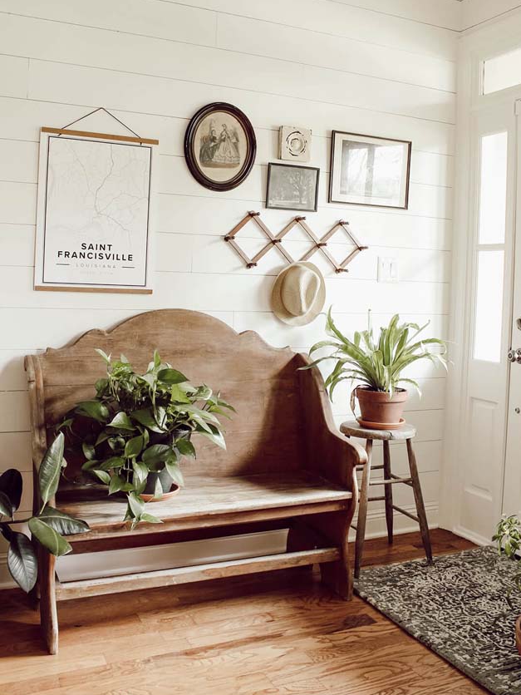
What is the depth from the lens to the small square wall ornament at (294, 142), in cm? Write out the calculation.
Edge pixels: (294, 126), (294, 162)
Real size parallel to the image plane ≈ 16.4 cm
Apparent size = 162 - 126 = 36 px
Focal length ≈ 700 px
Distance from the camera = focal length * real size / apparent size = 700 * 16.4 / 36 = 318.9 cm
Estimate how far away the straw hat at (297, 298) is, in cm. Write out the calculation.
Edge pixels: (297, 262), (297, 326)
Real size parallel to the image plane ≈ 28.7 cm
Apparent size = 326 - 262 = 64 px
Distance from the camera = focal length * real size / apparent size = 700 * 28.7 / 64 = 313.9 cm
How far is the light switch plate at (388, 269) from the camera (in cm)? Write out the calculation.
Edge pixels: (387, 256), (387, 282)
Real size parallel to the image plane ≈ 13.0 cm
Apparent size = 282 - 256 = 26 px
Distance from the camera = focal length * real size / apparent size = 700 * 13.0 / 26 = 350.0 cm
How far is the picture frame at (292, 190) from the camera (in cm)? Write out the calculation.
Edge pixels: (266, 187), (318, 187)
Real size parallel to the image plane ≈ 23.9 cm
Apparent size = 318 - 266 = 52 px
Distance from the camera = focal length * real size / apparent size = 700 * 23.9 / 52 = 321.7 cm
